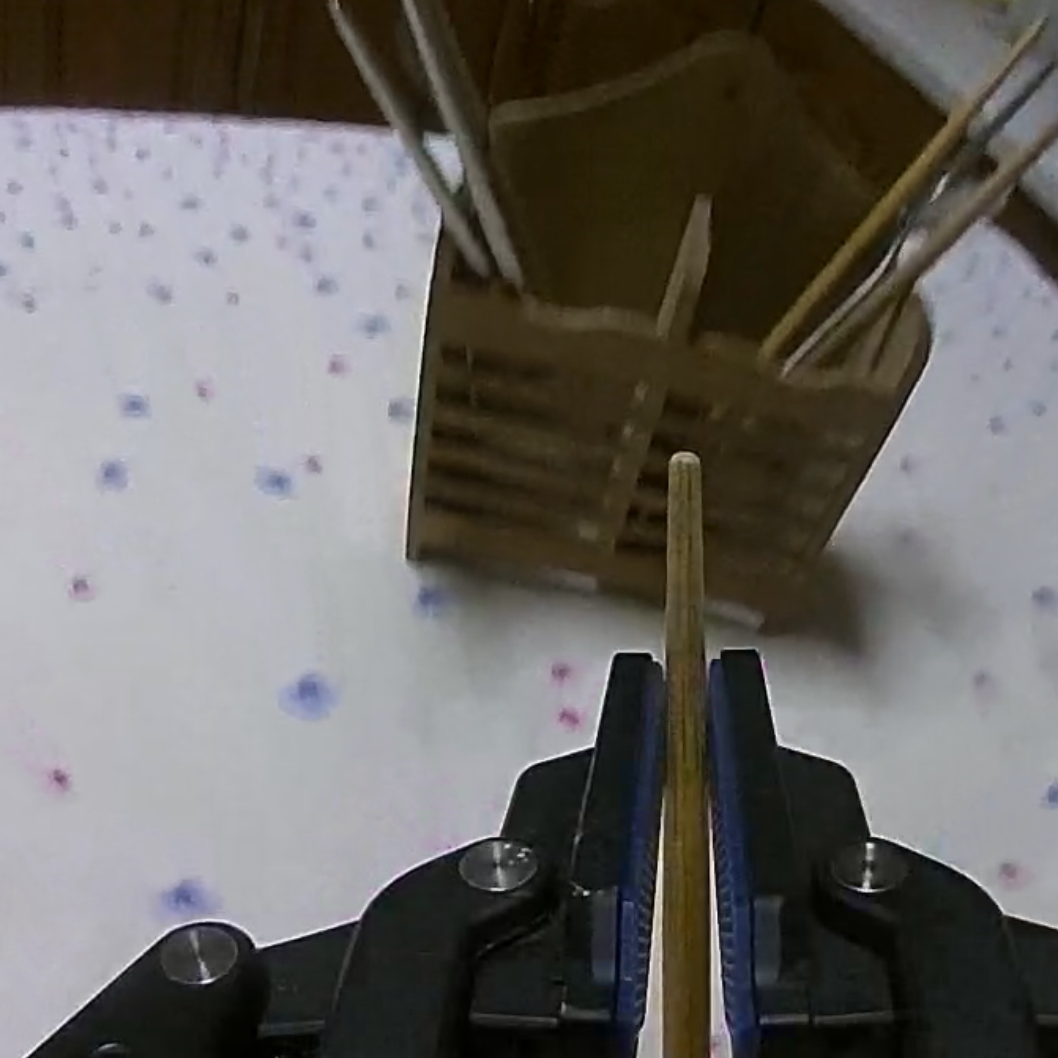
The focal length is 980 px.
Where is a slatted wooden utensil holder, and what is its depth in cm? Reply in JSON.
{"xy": [549, 418], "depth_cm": 29.6}
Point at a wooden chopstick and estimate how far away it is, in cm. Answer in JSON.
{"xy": [908, 183], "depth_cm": 30.7}
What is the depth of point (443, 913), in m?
0.07
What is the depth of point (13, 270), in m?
0.38
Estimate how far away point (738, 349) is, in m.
0.28
